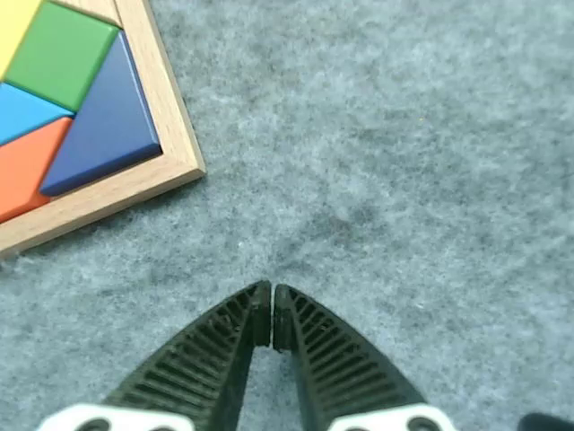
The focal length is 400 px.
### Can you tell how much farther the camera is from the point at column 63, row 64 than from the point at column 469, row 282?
24 mm.

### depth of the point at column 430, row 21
137 mm.

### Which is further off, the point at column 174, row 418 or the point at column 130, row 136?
The point at column 130, row 136.

